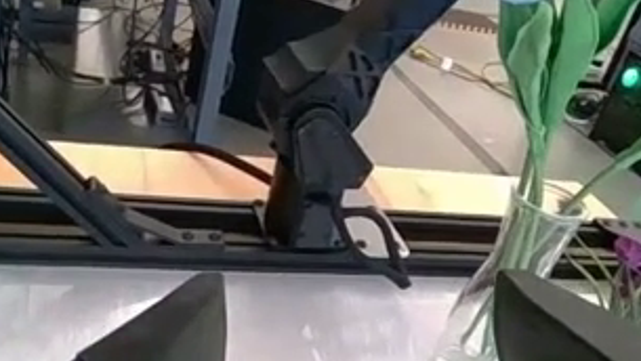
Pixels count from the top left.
Find the distance between pixel 223,30 and the camera. Use meters. A rough figure will do.
Answer:
1.8 m
Report the depth value at pixel 171,22. Use meters. A rough figure will do.
Answer:
2.6 m
Camera-to-pixel 467,141 range in meters? A rough figure will do.
Answer:
3.1 m
depth of pixel 324,15
Use meters. A rough figure will do.
Answer:
2.4 m
Distance of pixel 490,74 from the lens in meters? A rough figure will do.
Answer:
4.1 m
What depth would a depth sensor at the camera report for pixel 471,187 in meters? A rough figure will do.
Answer:
0.7 m
i need the depth for pixel 427,64
Use meters. A rough figure will do.
Answer:
4.0 m
